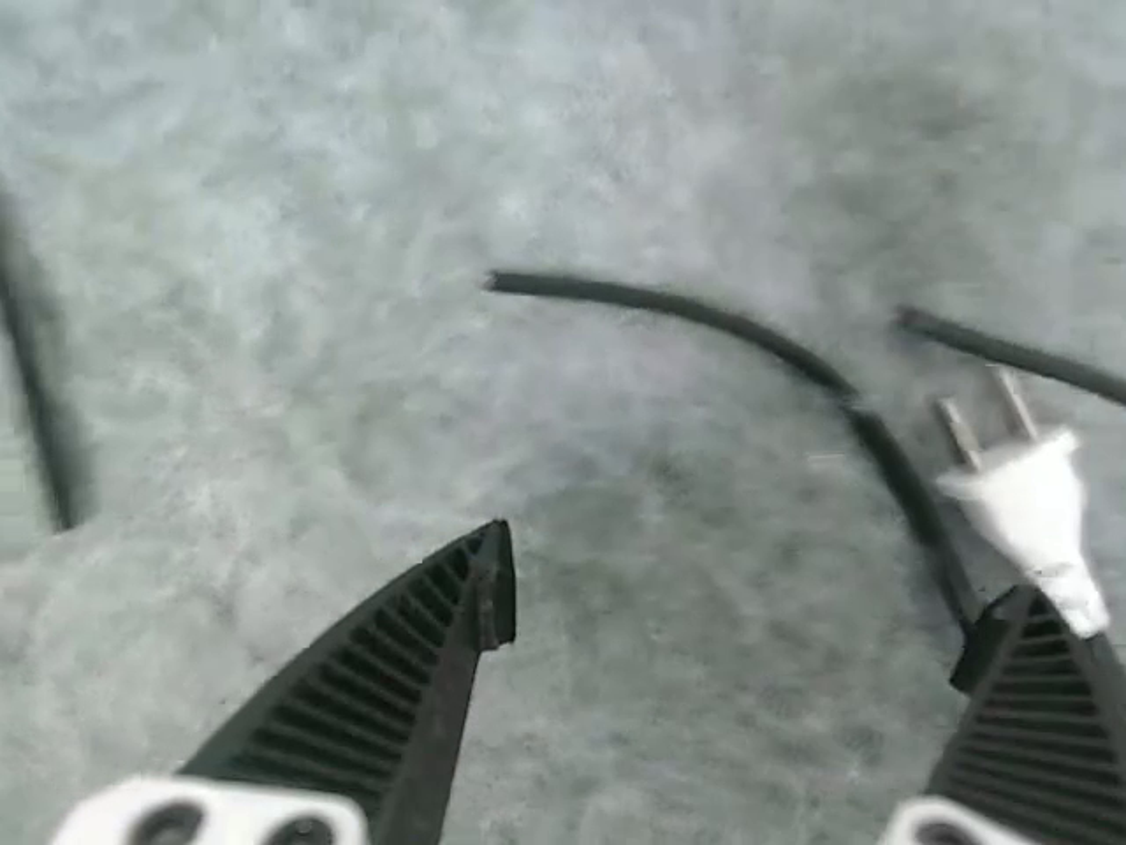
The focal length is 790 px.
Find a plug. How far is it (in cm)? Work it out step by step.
Location: (1017, 492)
Edge pixels: (992, 543), (1073, 465)
Size in the image = √((1073 - 992)² + (543 - 465)²) = 112 px
Real size ≈ 2.1 cm
Depth = focal length × real size / size in the image = 790 × 2.1 / 112 = 14.8 cm
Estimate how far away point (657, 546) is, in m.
0.149
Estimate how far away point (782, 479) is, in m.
0.153
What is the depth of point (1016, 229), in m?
0.162
